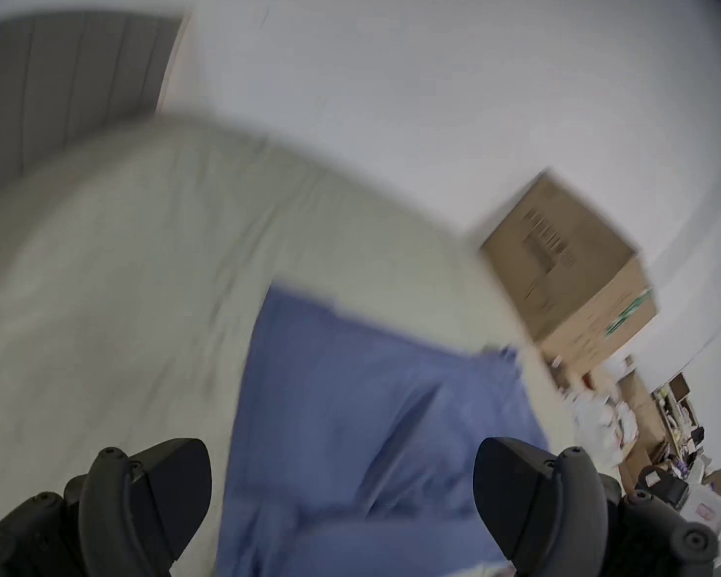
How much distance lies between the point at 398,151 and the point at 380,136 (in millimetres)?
91

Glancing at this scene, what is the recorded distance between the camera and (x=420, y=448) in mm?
332

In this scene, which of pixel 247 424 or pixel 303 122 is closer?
pixel 247 424

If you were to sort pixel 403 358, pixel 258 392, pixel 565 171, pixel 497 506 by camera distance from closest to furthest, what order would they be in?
1. pixel 497 506
2. pixel 258 392
3. pixel 403 358
4. pixel 565 171

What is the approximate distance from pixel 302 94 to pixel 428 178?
581 mm

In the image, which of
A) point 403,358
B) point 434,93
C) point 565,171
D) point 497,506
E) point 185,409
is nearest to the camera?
point 497,506

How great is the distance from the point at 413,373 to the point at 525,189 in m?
1.125

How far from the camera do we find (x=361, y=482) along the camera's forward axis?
0.865ft

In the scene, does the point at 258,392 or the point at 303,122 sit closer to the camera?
the point at 258,392

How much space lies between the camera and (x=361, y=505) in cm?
24.0

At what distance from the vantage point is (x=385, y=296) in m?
0.540

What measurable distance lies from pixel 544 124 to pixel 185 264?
1.329 meters

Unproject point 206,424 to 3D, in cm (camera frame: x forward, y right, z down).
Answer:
(22.8, -15.3, 13.4)

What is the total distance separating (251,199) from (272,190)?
0.263ft

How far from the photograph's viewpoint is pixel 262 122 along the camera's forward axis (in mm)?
882

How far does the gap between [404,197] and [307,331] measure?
911 mm

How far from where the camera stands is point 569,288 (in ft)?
2.594

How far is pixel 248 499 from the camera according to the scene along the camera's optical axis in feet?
0.644

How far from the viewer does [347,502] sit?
0.781 feet

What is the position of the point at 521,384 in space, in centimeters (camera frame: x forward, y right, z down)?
(61.4, 41.8, 23.4)

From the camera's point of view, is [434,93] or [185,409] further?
[434,93]

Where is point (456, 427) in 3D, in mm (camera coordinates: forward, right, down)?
(393, 157, 217)

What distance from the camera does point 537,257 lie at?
37.87 inches
